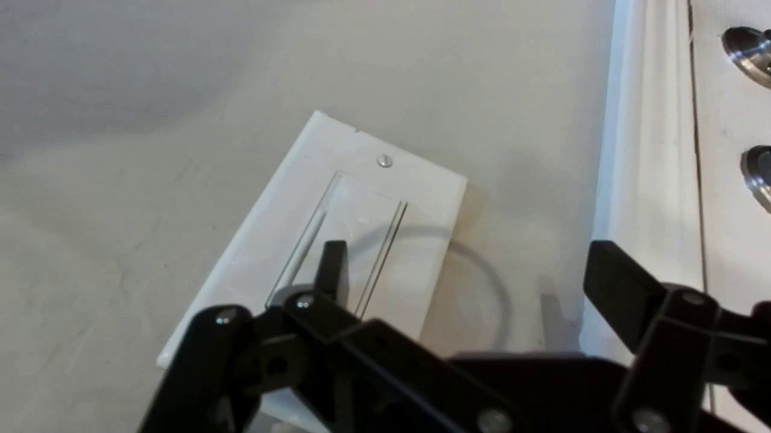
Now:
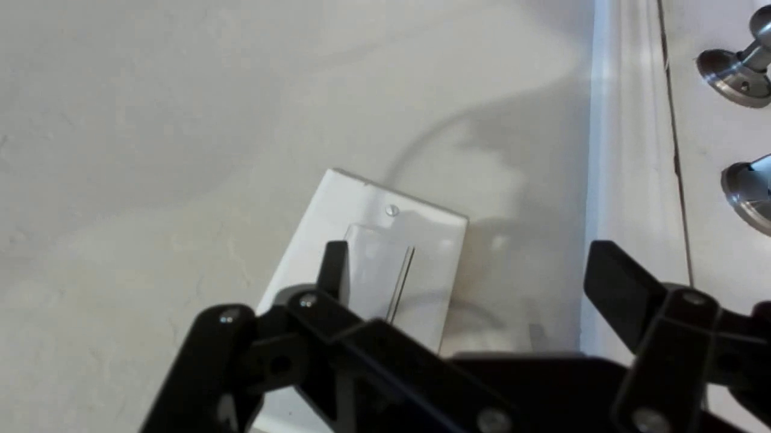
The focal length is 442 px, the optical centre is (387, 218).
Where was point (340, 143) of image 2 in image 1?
[331, 85]
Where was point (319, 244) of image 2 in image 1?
[299, 191]
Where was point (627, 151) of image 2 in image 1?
[646, 120]
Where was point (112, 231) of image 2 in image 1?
[59, 158]
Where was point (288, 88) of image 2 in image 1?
[277, 20]
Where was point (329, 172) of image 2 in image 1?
[316, 114]
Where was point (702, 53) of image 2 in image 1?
[728, 29]
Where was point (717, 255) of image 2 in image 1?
[732, 240]
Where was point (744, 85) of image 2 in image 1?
[769, 66]
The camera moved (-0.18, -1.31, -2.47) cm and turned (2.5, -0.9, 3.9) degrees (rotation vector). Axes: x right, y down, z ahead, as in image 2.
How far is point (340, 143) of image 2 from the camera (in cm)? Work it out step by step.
Match in image 1: (331, 85)
Lens distortion: small
Corrected for the turn = (331, 85) rotated by (-2.5, 0.9, -3.9) degrees = (331, 110)
Parallax in y = 110 - 143 = -33 px
Pixels from centre = 110 - 218 = -108 px
Depth = (focal length * move down - pixels from centre * move ahead) / parallax = (442 * (-1.31) - (-108) * (-2.47)) / (-33) = (-579.02 - 266.76) / (-33) = -845.78 / (-33) = 25.6 cm
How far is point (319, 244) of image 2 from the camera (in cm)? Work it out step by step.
Match in image 1: (299, 191)
Lens distortion: small
Corrected for the turn = (299, 191) rotated by (-2.5, 0.9, -3.9) degrees = (305, 216)
Parallax in y = 216 - 244 = -28 px
Pixels from centre = 216 - 218 = -2 px
Depth = (focal length * move down - pixels from centre * move ahead) / parallax = (442 * (-1.31) - (-2) * (-2.47)) / (-28) = (-579.02 - 4.94) / (-28) = -583.96 / (-28) = 20.9 cm
